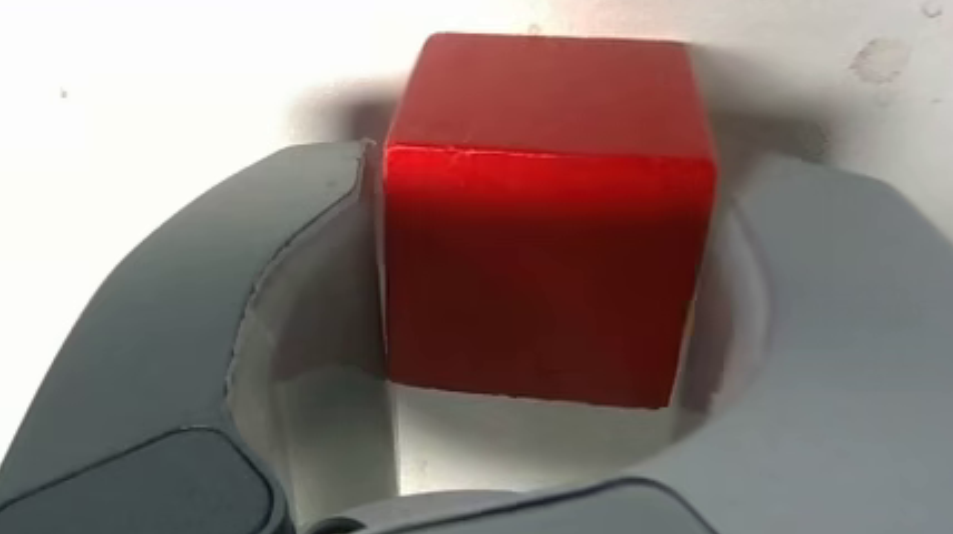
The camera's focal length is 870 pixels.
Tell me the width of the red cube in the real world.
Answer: about 1.5 in
